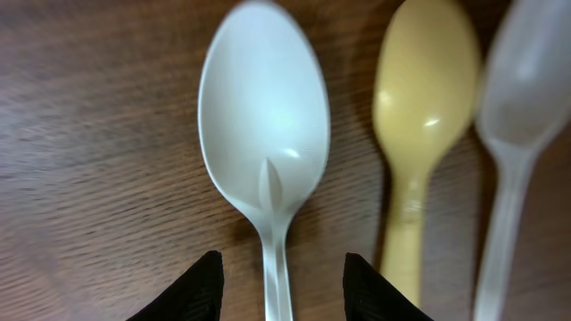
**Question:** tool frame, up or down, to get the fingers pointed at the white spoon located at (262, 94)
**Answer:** Up

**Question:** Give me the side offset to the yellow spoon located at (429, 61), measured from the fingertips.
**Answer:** Right 4 centimetres

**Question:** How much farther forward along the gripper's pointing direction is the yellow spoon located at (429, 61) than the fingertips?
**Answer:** 2 centimetres

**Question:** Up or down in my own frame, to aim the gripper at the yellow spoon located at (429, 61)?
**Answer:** Up

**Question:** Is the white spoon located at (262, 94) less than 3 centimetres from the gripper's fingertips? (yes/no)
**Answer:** No

